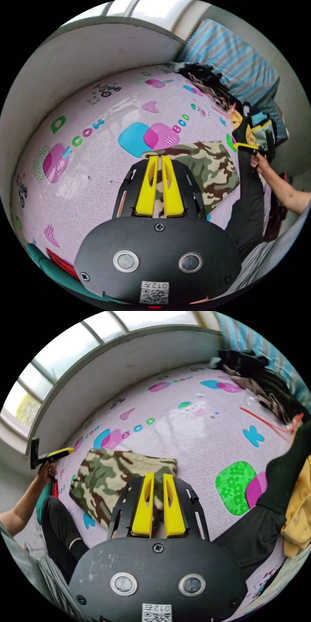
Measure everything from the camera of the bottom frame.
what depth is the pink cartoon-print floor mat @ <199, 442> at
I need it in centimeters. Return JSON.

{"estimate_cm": 29.4}

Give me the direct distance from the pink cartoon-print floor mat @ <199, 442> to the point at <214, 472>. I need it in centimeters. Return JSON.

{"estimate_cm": 11.1}

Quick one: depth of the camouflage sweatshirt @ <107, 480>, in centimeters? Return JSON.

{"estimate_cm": 32.3}

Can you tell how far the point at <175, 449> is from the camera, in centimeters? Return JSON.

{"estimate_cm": 31.4}

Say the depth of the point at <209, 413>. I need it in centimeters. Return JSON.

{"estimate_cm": 32.3}

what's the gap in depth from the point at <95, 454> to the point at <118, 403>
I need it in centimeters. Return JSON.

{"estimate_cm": 22.9}

